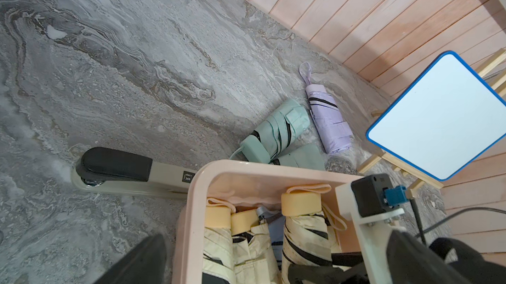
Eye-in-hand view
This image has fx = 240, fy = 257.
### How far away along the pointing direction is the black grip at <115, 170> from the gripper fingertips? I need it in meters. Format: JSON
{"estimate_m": 0.131}

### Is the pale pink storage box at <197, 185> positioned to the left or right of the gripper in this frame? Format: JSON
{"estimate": "left"}

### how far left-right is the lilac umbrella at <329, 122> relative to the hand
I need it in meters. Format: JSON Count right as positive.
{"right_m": 0.114}

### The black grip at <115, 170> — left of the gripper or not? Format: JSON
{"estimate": true}

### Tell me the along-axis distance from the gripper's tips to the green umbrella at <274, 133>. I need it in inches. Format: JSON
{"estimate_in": 11.4}

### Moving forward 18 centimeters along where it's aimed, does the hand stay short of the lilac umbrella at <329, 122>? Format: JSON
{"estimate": true}

